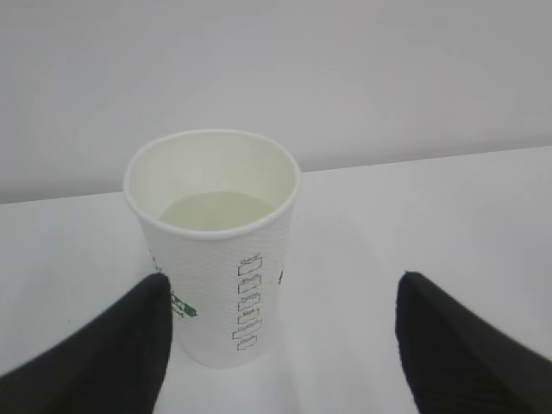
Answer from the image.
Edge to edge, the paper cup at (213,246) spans 3 inches.
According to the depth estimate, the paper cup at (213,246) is 7 inches from the camera.
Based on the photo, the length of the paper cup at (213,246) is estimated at 5 inches.
